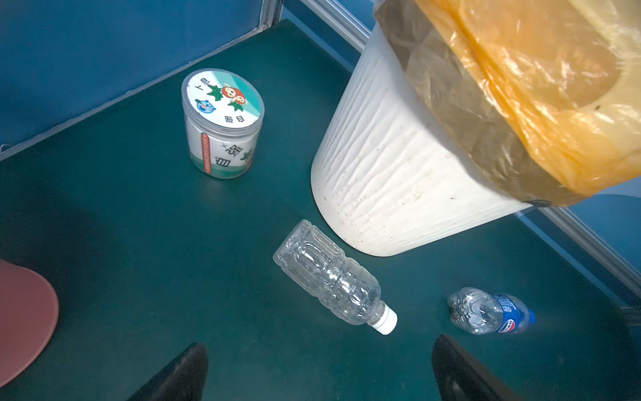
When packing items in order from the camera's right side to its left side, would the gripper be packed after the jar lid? no
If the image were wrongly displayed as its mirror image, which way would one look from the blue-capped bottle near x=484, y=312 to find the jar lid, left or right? right
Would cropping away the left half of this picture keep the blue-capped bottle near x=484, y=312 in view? yes
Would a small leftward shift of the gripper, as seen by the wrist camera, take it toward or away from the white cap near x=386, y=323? away from
